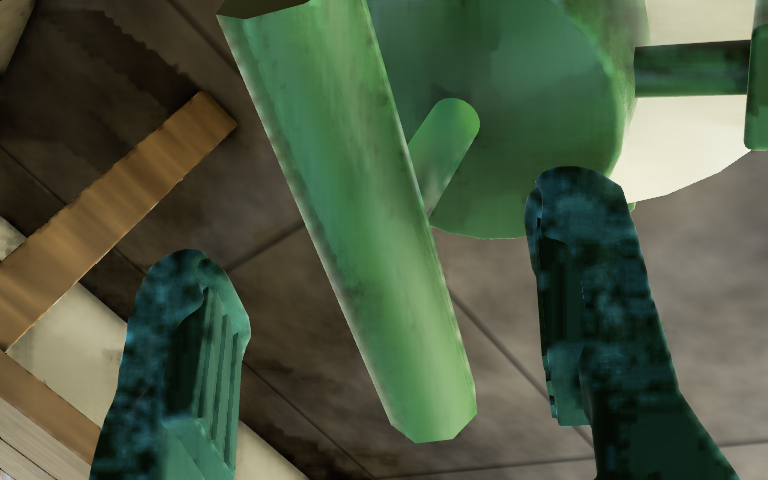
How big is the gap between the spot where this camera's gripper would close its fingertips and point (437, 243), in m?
0.480

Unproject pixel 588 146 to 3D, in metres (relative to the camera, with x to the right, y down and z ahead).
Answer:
(0.045, -0.021, 0.145)

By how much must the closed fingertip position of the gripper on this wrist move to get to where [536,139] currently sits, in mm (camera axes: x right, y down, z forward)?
(36, -27, 27)

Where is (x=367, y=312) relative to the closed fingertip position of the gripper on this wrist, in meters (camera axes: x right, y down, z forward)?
(-0.002, 0.010, 0.001)

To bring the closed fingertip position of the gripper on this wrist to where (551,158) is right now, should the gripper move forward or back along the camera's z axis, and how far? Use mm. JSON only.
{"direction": "forward", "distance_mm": 28}

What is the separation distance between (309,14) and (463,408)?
9.3 cm

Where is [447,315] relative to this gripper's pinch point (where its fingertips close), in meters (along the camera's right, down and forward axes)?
(0.014, 0.011, 0.008)

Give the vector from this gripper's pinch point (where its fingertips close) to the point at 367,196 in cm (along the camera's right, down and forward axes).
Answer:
(-0.2, -1.1, -1.6)

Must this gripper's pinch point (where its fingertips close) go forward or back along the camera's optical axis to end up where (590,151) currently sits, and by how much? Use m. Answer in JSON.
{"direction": "forward", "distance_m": 0.023}

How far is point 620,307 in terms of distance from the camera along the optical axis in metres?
0.089

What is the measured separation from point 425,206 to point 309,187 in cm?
3.1

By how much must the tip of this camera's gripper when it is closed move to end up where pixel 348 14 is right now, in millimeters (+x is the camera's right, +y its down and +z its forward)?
(-4, -36, -30)

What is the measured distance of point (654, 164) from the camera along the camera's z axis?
210mm

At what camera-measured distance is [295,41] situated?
0.091 metres

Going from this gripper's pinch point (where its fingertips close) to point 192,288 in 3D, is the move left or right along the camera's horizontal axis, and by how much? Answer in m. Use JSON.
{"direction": "left", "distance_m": 0.032}

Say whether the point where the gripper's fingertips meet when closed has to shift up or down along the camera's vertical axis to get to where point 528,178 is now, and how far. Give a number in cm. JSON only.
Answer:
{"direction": "up", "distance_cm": 1.9}

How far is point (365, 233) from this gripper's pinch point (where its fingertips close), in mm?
13

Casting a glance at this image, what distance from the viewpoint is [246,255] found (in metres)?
0.741

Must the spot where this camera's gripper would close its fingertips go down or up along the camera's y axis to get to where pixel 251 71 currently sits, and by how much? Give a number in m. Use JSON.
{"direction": "up", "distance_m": 0.029}

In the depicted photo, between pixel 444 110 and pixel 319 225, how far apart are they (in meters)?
0.050
